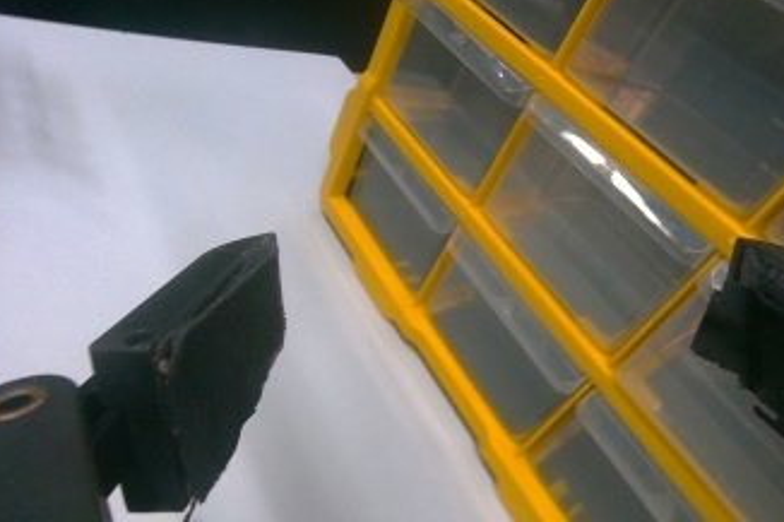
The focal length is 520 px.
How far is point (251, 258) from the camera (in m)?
0.073
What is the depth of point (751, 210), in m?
0.210
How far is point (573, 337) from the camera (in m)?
0.274
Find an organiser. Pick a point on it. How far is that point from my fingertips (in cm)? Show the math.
Where the fingertips would meet: pixel (487, 263), depth ≈ 11.2 cm
Organiser: pixel (523, 371), depth ≈ 31.2 cm
Ahead = object depth − fingertip depth = 31.2 − 11.2 = 20.0 cm
Right of the fingertips ≈ 3.7 cm
Down from the fingertips ≈ 7.6 cm
Distance = √(ahead² + right² + down²) = √(20.0² + 3.7² + 7.6²) = 21.7 cm
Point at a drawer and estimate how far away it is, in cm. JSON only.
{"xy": [732, 58], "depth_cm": 20.9}
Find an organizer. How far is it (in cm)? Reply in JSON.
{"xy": [628, 104], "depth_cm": 24.3}
